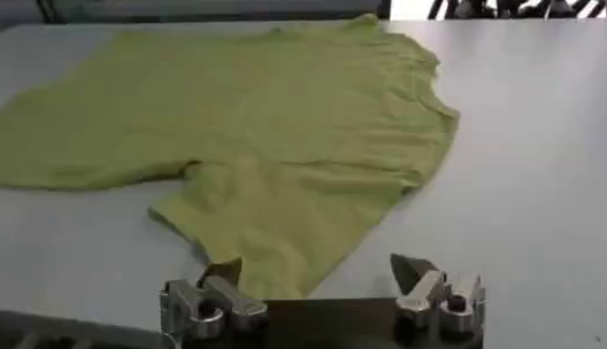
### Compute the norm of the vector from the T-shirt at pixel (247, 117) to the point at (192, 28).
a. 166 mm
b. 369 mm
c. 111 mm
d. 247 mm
b. 369 mm

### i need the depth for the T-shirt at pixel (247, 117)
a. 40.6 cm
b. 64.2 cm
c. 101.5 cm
a. 40.6 cm

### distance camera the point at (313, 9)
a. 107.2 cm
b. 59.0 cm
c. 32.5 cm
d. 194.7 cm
a. 107.2 cm

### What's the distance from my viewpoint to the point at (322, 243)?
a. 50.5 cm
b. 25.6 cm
b. 25.6 cm

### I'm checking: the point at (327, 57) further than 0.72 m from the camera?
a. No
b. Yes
a. No

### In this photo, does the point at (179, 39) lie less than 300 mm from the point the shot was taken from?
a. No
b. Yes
a. No

